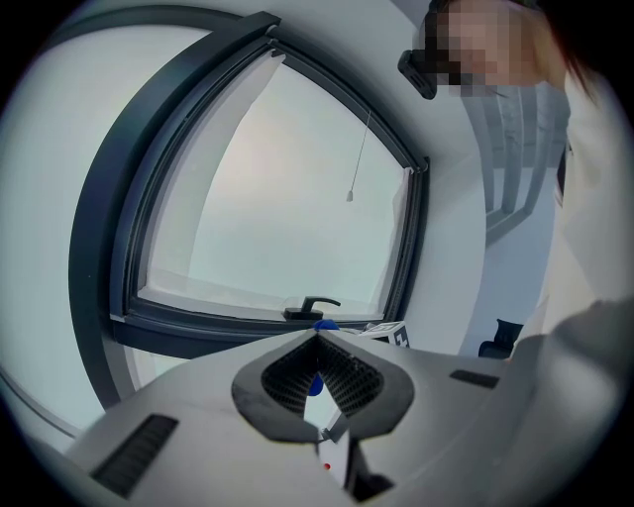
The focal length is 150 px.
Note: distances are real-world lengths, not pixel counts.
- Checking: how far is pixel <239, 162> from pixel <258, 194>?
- approx. 8.6 centimetres
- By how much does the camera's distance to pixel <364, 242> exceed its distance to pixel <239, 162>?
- approx. 22.7 centimetres
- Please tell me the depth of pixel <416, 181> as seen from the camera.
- approx. 59.2 centimetres
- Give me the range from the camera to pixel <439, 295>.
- approx. 46.7 centimetres
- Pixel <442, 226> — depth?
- approx. 51.4 centimetres
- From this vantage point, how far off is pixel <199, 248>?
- approx. 26.8 centimetres
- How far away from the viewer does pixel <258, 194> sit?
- approx. 32.0 centimetres
